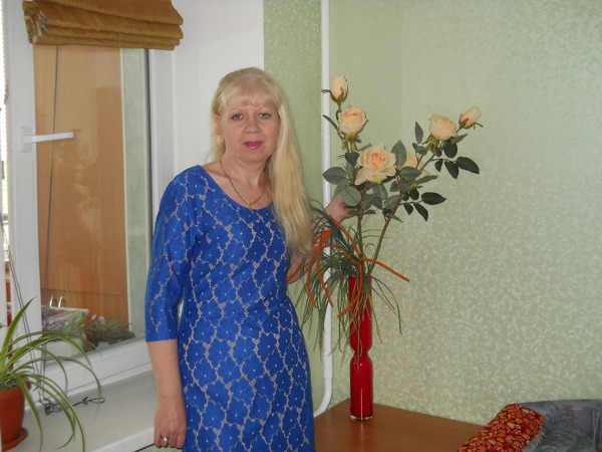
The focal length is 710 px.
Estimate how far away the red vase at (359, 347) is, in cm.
192.6
